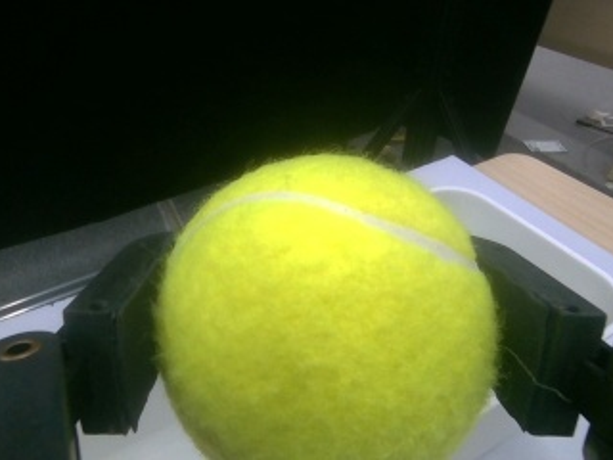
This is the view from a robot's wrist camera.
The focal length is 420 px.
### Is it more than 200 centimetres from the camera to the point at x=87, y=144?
no

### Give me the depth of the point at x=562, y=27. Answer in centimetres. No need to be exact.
That's 155 centimetres.

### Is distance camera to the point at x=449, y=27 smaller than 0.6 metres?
no

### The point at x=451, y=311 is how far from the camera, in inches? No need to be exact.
The camera is 3 inches from the point at x=451, y=311.

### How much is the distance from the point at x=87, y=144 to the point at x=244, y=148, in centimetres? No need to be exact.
43 centimetres

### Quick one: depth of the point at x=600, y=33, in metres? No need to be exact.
Looks like 1.45 metres.

